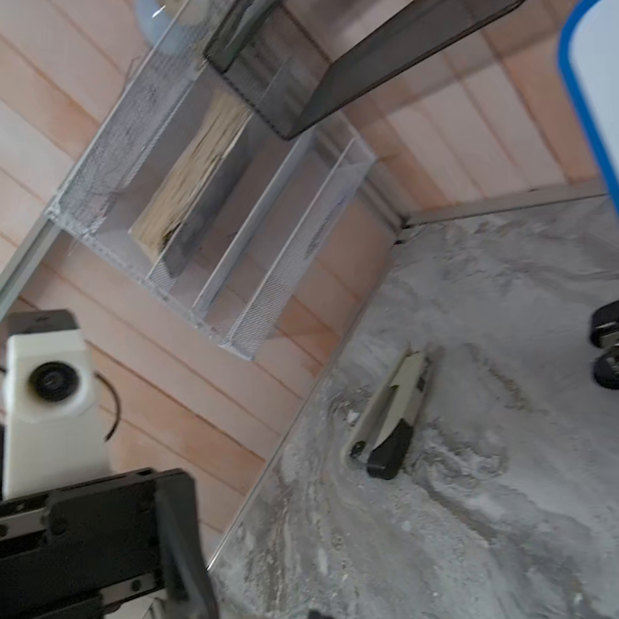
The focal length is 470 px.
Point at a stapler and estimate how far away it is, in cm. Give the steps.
Pixel: (382, 432)
Edges: (366, 471), (416, 351)
Apparent size = √((416 - 366)² + (471 - 351)²) = 130 px
Physical size ≈ 14.9 cm
Depth = focal length · physical size / apparent size = 470 · 14.9 / 130 = 53.9 cm
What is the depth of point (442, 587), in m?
0.41
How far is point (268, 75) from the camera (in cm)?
55.4
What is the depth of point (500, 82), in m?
0.51
